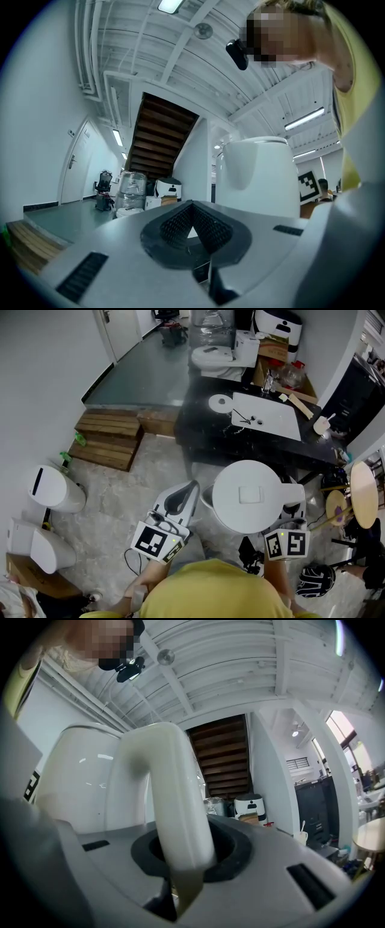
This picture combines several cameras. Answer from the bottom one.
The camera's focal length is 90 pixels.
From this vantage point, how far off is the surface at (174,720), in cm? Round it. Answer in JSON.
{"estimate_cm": 170}
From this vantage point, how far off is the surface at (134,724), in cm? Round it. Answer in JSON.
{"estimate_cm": 186}
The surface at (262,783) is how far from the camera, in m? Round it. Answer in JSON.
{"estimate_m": 1.62}
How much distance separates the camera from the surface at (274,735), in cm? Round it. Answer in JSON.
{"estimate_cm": 101}
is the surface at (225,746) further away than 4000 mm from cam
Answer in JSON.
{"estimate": false}
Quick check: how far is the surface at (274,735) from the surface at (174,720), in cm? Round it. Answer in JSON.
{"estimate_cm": 180}
